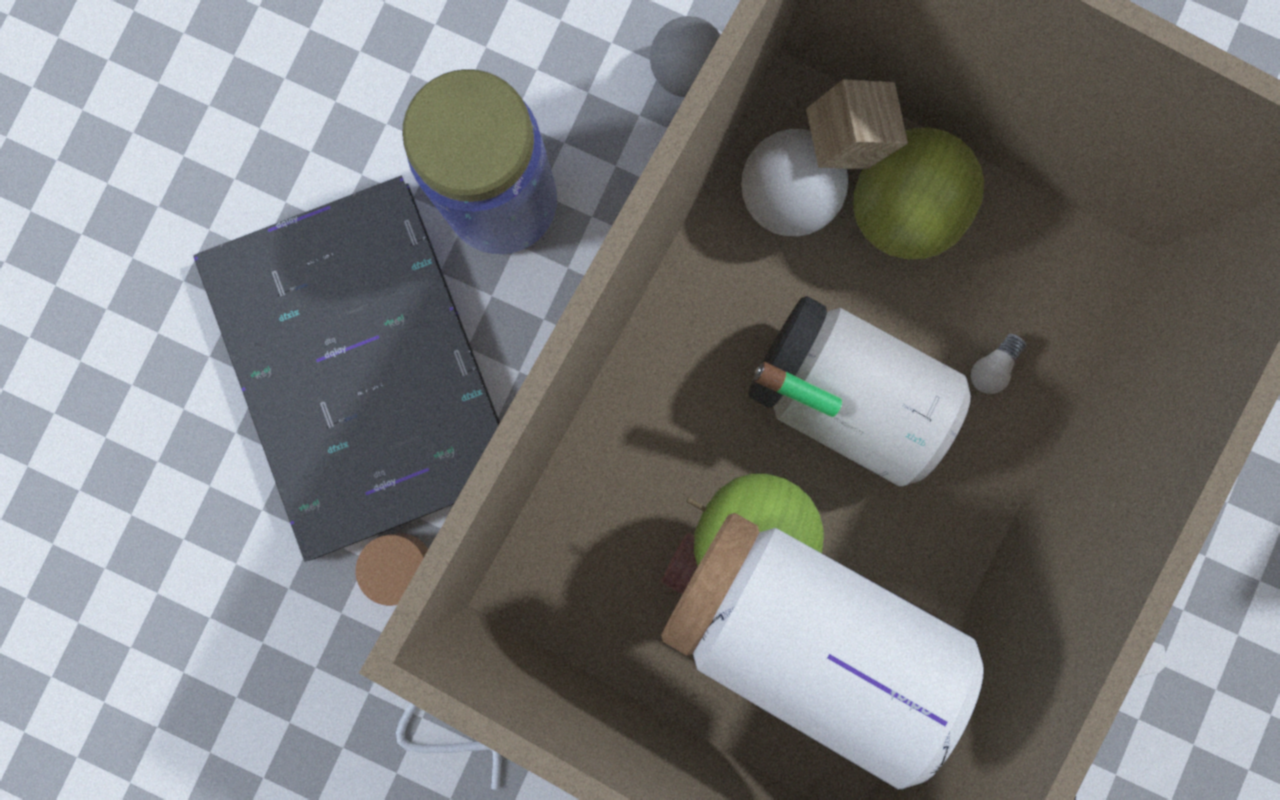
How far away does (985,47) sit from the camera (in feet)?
1.500

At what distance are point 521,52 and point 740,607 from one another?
0.355 m

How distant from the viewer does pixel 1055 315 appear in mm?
553

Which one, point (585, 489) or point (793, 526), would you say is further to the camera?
point (585, 489)

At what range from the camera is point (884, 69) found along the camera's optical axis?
0.524 m

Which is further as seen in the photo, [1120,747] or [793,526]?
[1120,747]

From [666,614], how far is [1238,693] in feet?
1.044

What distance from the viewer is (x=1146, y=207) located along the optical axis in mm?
516

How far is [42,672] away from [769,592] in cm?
41.9

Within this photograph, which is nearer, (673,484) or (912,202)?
(912,202)

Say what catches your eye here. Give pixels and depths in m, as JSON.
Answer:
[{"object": "block", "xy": [856, 124], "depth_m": 0.472}]

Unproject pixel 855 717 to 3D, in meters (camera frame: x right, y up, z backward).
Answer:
(0.082, -0.121, -0.373)

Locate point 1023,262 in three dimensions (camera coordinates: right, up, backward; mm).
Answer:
(217, 78, -555)

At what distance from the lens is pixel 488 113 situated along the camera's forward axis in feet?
1.460

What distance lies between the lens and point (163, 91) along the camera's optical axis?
56.6 cm

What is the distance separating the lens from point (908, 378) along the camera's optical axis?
1.592ft

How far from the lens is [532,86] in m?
0.566

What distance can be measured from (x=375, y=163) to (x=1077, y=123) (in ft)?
1.230
